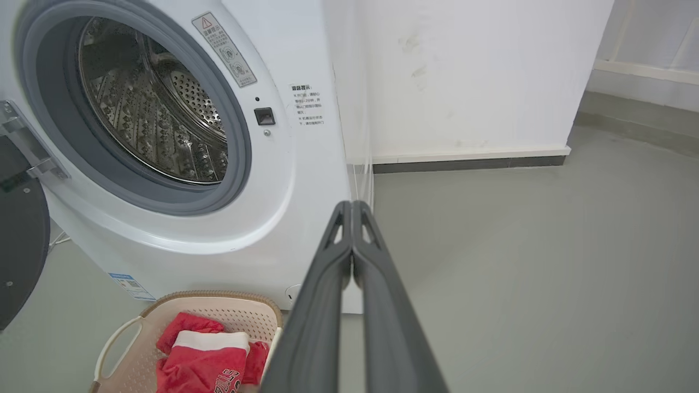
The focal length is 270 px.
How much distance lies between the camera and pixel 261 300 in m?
0.51

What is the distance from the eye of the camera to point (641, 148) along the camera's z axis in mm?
960

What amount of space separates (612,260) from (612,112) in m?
0.85

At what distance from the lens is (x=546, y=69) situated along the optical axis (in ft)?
2.52

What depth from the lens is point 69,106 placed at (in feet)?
1.35

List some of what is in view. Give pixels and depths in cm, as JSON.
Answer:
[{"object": "clothes", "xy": [202, 360], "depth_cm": 46.9}, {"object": "basket", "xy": [218, 297], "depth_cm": 53.0}]

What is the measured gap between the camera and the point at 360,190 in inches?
19.36

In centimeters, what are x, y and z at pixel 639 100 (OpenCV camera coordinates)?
(131.5, -41.2, 113.9)

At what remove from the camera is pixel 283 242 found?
0.46m

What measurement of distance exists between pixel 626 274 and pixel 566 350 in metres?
0.28

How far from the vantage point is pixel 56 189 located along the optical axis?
0.46 meters

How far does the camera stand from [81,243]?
0.54 metres

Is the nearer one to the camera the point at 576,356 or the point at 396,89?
the point at 576,356

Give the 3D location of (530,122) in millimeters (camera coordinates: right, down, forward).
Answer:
(597, -228, 865)

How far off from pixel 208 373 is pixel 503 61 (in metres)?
1.03

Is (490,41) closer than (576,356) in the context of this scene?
No

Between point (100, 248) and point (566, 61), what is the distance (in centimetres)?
126.7

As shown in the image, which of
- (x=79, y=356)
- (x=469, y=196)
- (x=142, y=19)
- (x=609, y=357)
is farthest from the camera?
(x=469, y=196)
